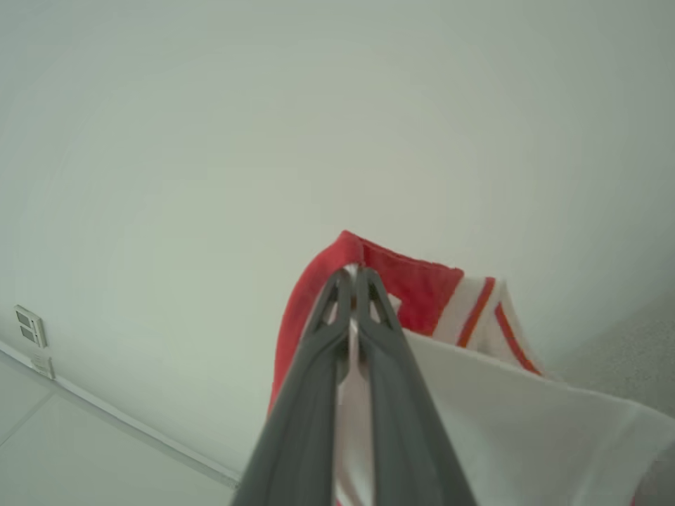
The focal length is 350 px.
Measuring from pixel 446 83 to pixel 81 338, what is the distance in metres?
0.978

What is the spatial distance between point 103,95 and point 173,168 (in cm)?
13.3

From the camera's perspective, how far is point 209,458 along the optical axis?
3.507ft

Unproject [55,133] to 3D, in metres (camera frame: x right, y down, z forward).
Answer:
(-0.444, -0.188, 0.536)

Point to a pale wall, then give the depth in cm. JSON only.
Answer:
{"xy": [173, 140], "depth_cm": 49.6}

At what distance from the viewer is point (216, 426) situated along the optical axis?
3.066ft

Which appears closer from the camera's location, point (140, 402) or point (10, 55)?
point (10, 55)

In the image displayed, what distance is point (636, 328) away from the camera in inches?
12.18

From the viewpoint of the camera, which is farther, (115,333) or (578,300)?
(115,333)

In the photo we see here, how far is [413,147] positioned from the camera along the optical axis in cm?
42.8

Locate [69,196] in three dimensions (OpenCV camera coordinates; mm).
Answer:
(-470, -100, 602)

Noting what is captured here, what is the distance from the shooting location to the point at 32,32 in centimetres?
45.2

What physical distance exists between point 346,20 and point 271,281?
0.400m

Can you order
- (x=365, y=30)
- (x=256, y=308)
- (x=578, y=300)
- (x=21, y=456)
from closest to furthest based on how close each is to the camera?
1. (x=365, y=30)
2. (x=578, y=300)
3. (x=256, y=308)
4. (x=21, y=456)

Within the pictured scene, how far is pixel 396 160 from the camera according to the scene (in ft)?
1.448

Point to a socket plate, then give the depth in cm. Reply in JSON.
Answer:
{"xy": [30, 325], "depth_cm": 88.3}

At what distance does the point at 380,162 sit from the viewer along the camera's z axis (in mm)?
447

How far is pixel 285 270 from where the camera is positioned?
1.908ft

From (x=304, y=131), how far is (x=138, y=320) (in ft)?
1.909
